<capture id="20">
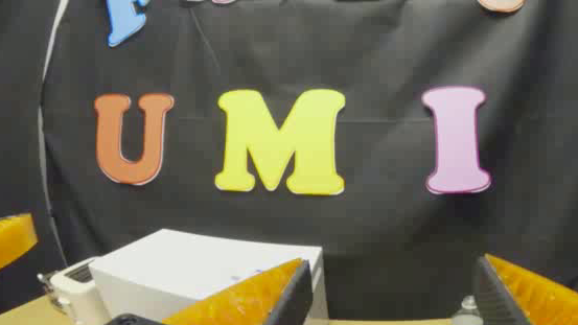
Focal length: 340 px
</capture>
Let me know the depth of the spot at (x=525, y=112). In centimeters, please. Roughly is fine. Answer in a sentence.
The camera sees the spot at (x=525, y=112) at a depth of 73 centimeters.
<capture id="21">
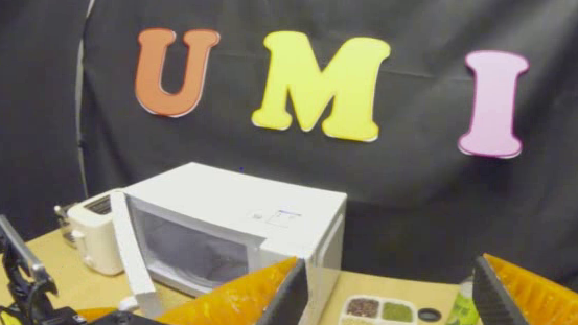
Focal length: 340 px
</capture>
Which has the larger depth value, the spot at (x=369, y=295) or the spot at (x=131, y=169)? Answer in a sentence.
Out of the spot at (x=369, y=295) and the spot at (x=131, y=169), the one further from the camera is the spot at (x=131, y=169).
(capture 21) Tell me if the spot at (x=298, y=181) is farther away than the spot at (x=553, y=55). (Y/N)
Y
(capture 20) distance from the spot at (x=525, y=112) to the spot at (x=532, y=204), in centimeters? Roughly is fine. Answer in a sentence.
The spot at (x=532, y=204) lies at a distance from the spot at (x=525, y=112) of about 30 centimeters.
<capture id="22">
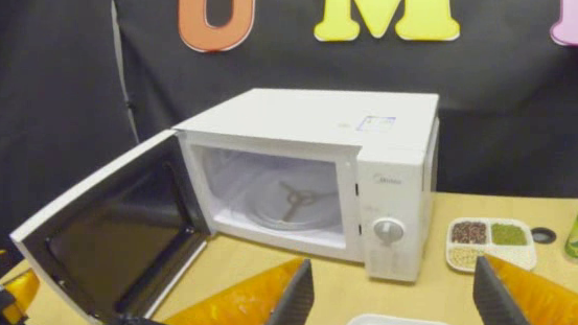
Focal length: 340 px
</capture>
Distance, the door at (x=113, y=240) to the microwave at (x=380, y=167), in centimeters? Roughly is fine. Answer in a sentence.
The real-world distance between the door at (x=113, y=240) and the microwave at (x=380, y=167) is approximately 45 centimeters.
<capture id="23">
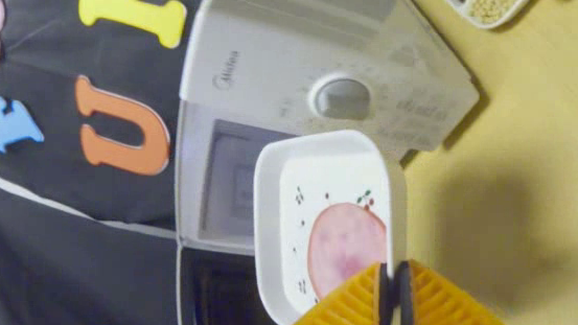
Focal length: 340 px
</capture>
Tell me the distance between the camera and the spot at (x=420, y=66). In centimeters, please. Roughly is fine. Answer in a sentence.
The z-distance from the camera to the spot at (x=420, y=66) is 23 centimeters.
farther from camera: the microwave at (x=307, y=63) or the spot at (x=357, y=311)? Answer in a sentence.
Between the microwave at (x=307, y=63) and the spot at (x=357, y=311), the greater distance from the camera belongs to the microwave at (x=307, y=63).
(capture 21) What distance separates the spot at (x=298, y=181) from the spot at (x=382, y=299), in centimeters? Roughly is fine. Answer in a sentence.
The vector from the spot at (x=298, y=181) to the spot at (x=382, y=299) has a length of 46 centimeters.
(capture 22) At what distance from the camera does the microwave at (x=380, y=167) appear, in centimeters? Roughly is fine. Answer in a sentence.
Relative to the camera, the microwave at (x=380, y=167) sits at a depth of 39 centimeters.
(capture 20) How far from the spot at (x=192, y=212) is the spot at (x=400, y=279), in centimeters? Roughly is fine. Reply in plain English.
Straight-line distance, the spot at (x=400, y=279) to the spot at (x=192, y=212): 64 centimeters.
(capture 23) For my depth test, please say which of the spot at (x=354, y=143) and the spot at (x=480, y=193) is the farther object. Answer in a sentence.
Given the spot at (x=354, y=143) and the spot at (x=480, y=193), the farther one from the lens is the spot at (x=480, y=193).
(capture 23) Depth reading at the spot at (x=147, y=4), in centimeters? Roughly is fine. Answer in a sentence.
Measured from the camera, the spot at (x=147, y=4) is 61 centimeters away.
